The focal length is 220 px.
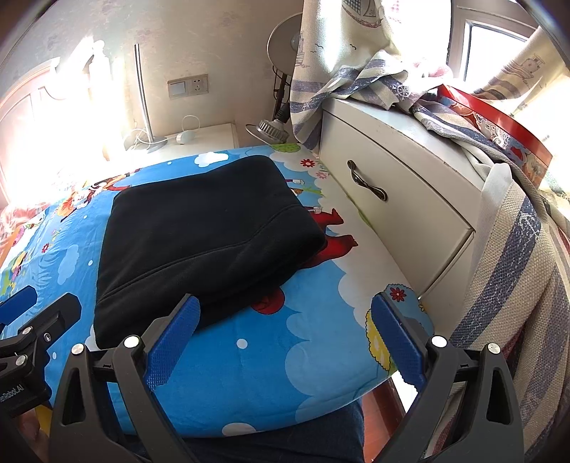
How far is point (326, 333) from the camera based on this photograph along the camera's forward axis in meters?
0.232

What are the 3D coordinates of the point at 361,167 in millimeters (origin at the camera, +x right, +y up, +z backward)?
(133, 123, -366)

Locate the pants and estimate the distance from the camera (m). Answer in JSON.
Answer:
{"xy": [200, 232], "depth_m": 0.254}

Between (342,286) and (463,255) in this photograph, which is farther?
(342,286)

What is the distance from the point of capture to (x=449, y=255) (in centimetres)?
21.0

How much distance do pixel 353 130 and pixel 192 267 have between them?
0.349 meters

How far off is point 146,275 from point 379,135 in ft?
1.198

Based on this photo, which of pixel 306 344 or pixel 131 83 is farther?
pixel 131 83

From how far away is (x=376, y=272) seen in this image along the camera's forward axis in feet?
0.973

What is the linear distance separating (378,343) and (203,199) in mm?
301

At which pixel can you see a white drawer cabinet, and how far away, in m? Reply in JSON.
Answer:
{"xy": [398, 199], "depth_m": 0.289}

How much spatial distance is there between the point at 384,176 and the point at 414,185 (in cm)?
6.7

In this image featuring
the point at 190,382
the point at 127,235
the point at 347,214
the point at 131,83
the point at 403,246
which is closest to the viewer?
the point at 190,382

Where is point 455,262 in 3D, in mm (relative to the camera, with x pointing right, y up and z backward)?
(197, -31, -202)

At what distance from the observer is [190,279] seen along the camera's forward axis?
0.655 feet

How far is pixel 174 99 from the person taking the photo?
70.6 cm

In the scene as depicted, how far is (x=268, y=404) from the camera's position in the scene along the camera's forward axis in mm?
173

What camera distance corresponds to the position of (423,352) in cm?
6.0

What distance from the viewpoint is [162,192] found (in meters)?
0.308
